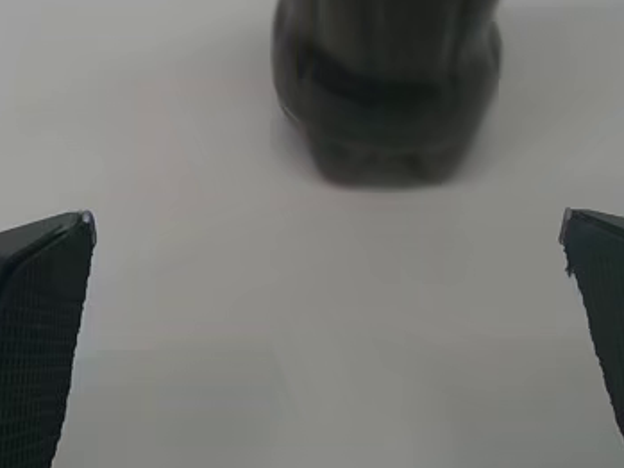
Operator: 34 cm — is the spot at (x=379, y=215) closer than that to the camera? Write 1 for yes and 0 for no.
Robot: 1
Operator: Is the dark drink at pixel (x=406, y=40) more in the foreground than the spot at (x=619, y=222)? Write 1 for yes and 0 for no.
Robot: 0
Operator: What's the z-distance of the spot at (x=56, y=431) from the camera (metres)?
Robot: 0.084 m
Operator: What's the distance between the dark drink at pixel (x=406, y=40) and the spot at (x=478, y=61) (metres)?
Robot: 0.027 m
